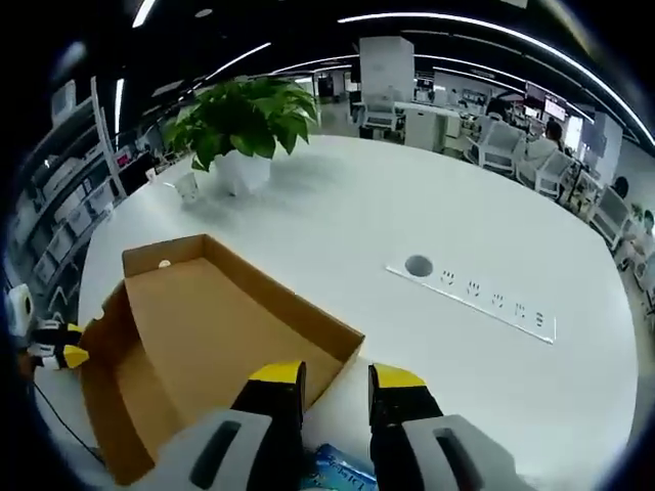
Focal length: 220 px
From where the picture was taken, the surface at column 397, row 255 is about 31.1 cm away.
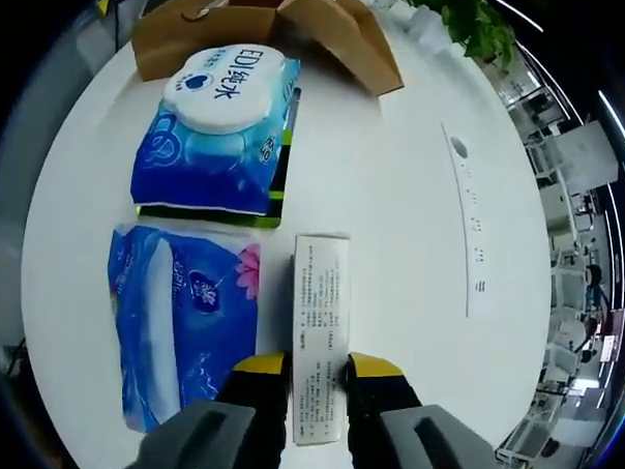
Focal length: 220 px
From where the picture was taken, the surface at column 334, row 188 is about 18.5 cm away.
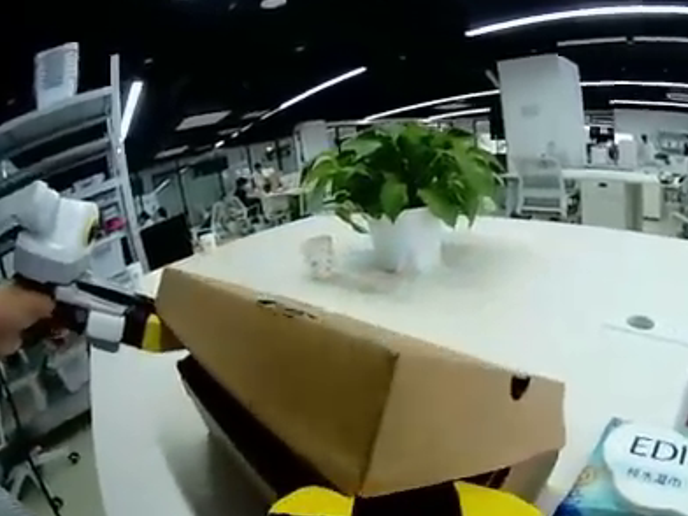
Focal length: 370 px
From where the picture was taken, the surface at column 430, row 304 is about 55.3 cm away.
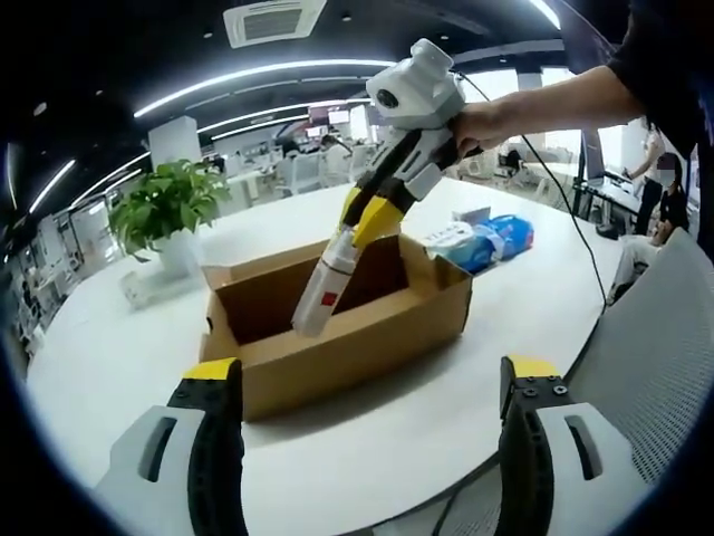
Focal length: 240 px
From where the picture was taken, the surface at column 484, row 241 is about 38.7 cm away.
